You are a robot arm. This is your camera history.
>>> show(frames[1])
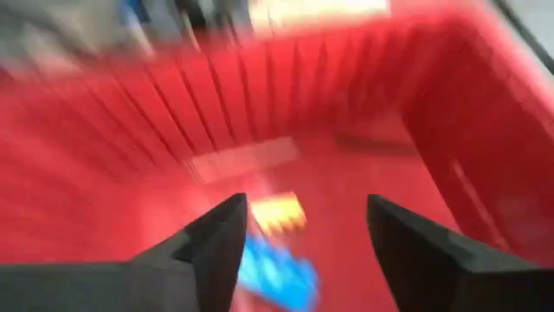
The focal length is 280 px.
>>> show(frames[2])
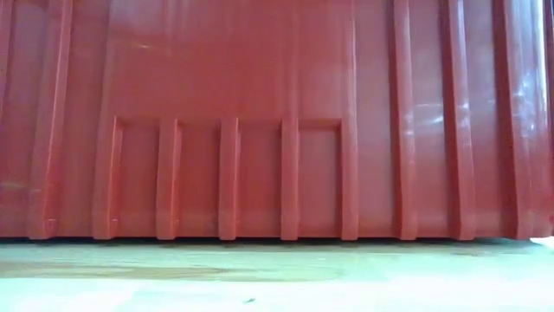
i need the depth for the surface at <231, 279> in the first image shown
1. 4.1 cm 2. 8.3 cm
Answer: 2.
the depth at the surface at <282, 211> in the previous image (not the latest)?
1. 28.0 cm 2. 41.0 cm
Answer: 2.
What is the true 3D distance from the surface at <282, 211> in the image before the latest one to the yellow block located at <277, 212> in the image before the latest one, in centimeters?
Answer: 0.8 cm
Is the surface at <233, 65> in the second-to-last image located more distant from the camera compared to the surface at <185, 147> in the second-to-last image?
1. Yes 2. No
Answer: 2.
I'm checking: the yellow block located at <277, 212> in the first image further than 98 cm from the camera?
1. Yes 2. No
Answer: 2.
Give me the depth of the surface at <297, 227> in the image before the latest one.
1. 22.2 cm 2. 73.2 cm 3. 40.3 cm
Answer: 3.
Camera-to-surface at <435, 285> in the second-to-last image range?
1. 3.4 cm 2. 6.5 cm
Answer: 2.
